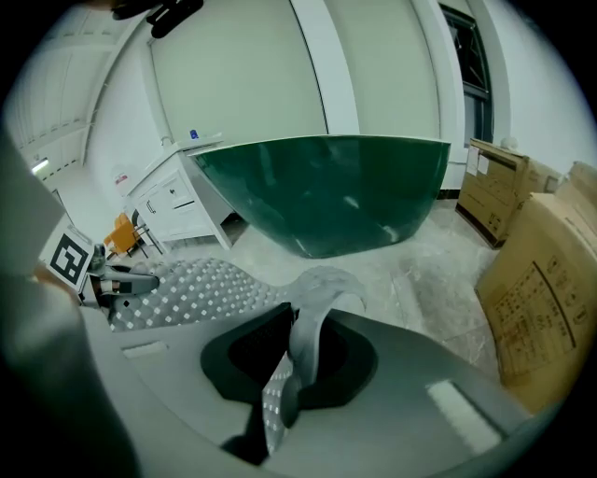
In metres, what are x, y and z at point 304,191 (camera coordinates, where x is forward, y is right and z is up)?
(0.441, 0.027, 0.148)

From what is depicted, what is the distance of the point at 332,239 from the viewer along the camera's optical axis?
60.7cm

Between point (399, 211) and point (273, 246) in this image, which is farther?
point (273, 246)

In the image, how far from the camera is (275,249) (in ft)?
2.874

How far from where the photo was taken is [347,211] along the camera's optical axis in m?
0.496

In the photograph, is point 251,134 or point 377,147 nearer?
point 377,147

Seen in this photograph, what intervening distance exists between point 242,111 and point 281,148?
1031 mm

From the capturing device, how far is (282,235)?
62.1 cm

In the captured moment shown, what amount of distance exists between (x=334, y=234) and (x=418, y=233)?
0.547 m

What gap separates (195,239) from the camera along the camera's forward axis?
133.0 centimetres

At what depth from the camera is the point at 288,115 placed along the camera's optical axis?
88.5 cm

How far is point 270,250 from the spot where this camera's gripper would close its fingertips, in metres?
0.787

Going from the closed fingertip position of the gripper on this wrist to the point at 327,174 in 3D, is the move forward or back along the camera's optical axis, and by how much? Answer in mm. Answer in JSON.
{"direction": "forward", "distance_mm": 290}

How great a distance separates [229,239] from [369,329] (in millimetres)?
1223

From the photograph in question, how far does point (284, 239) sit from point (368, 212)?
0.377 m

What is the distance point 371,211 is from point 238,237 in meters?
0.987

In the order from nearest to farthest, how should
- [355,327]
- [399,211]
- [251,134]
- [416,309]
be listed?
[355,327], [416,309], [399,211], [251,134]

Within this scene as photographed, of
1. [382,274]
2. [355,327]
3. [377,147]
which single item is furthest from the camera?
[382,274]

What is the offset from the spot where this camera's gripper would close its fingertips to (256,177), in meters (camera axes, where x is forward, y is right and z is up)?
(0.302, -0.114, 0.238)

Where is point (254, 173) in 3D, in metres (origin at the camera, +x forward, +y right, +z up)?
(0.398, -0.127, 0.196)

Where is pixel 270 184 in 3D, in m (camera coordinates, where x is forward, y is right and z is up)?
(0.425, -0.082, 0.168)

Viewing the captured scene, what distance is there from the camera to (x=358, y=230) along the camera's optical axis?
56.8 centimetres

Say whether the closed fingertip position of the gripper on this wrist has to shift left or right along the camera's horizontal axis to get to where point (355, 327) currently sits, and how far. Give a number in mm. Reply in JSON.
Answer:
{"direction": "right", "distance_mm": 40}

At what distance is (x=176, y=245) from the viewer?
1.363 meters

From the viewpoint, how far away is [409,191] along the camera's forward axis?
432 millimetres

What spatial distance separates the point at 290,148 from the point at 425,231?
2.838 ft
